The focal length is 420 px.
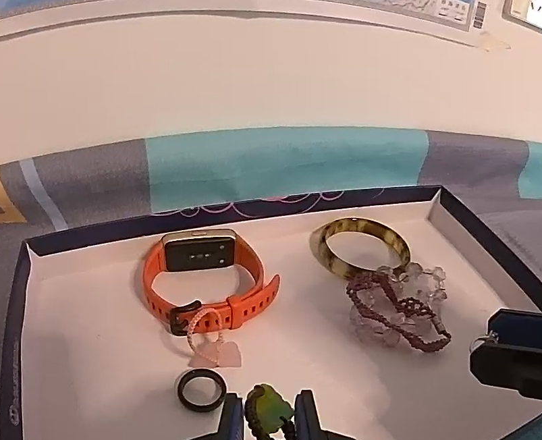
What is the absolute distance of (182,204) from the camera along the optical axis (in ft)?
1.037

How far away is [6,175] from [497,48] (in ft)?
1.506

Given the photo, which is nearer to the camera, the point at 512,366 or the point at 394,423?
the point at 512,366

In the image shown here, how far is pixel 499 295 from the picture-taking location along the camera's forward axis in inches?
10.00

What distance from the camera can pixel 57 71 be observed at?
25.2 centimetres

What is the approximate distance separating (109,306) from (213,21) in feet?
0.678

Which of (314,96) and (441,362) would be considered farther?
(314,96)

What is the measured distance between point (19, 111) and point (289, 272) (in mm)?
223

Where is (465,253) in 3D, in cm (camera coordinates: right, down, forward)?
(14.5, 2.0, 28.5)

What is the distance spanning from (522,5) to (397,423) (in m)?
0.422

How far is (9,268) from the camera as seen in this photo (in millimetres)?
230

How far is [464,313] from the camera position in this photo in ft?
0.772

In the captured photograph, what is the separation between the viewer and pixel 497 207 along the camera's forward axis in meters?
0.359

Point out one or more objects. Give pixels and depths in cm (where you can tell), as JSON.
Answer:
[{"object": "white tray", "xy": [73, 405], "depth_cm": 15.9}, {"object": "green beaded ring", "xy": [267, 416]}]

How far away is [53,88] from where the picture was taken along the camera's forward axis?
0.842ft

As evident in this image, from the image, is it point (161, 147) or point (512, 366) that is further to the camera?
point (161, 147)

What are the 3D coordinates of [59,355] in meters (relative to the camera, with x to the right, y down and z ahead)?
(-0.106, 0.064, 0.180)

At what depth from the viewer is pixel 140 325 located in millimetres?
203
